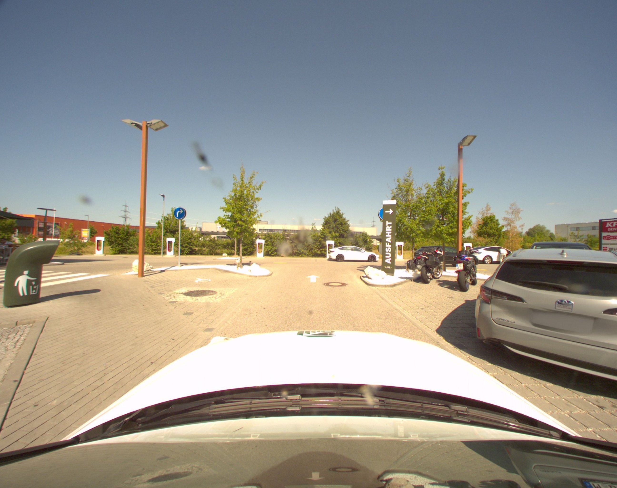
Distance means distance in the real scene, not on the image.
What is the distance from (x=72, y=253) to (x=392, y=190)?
108ft

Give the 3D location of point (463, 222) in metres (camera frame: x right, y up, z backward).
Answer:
(7.01, 0.93, -10.75)

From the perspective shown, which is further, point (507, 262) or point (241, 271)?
point (241, 271)

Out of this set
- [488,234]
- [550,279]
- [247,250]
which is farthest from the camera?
[488,234]

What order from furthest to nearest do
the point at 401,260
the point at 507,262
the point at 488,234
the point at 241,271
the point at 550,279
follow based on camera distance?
the point at 488,234, the point at 401,260, the point at 241,271, the point at 507,262, the point at 550,279

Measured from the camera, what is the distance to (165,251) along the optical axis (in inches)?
1089

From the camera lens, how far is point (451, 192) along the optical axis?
1121cm

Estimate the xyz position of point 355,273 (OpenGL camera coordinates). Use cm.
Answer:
(192, -137, -1044)

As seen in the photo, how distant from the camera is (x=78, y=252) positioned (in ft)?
83.5

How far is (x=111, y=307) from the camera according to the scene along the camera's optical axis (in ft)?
16.2

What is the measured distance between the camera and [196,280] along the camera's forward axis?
860cm

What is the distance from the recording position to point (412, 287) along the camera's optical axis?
24.1 ft

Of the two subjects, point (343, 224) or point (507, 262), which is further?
point (343, 224)

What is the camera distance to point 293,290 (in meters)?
6.98

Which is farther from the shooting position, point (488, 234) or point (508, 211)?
point (508, 211)

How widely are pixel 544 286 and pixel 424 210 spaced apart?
8.70 m

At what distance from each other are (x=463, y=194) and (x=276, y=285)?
9866mm

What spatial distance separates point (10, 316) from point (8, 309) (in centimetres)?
79

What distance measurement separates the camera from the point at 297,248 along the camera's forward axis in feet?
84.9

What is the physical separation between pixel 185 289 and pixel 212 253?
71.6 feet

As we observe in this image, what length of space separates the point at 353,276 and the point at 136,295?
24.1 ft

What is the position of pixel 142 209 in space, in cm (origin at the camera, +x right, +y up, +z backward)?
(-649, 125, -877)

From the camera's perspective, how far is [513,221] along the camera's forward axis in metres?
40.3
